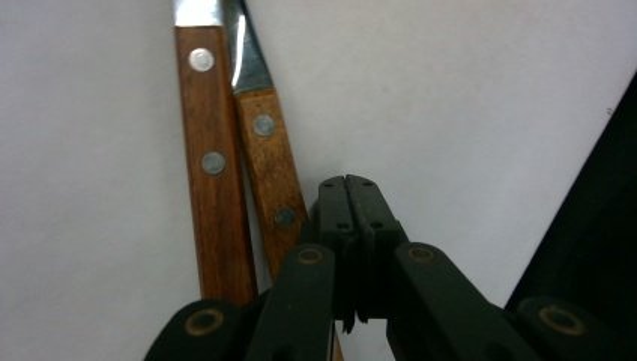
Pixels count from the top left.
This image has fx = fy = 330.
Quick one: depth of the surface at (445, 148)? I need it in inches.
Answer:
The camera is 4.8 in from the surface at (445, 148).
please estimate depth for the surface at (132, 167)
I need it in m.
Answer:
It's 0.096 m away.
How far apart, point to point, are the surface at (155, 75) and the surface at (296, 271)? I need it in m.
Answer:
My estimate is 0.077 m.
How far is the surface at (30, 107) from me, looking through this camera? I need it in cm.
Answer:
Around 9.0 cm.
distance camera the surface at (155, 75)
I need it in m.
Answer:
I'd say 0.099 m.
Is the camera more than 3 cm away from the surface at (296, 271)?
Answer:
yes
